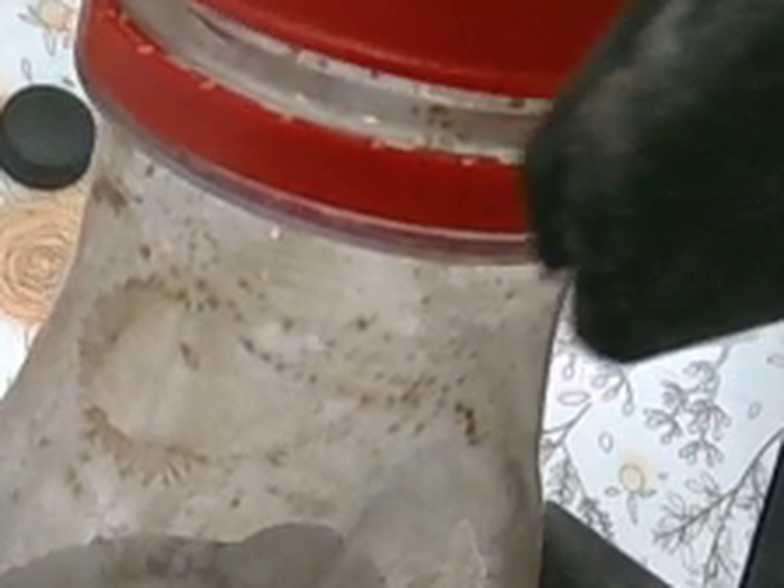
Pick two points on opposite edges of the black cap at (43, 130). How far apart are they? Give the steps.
True size: about 3.1 cm
Edges: (43, 85), (43, 187)
Size in the image = 187 - 85 = 102 px
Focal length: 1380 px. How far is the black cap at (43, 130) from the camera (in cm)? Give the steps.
Depth = focal length * true size / size in the image = 1380 * 3.1 / 102 = 41.9 cm
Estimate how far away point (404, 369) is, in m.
0.096
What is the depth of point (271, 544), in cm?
10.1
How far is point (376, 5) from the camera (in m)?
0.075
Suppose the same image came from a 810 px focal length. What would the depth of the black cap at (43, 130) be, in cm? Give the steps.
Depth = focal length * true size / size in the image = 810 * 3.1 / 102 = 24.6 cm
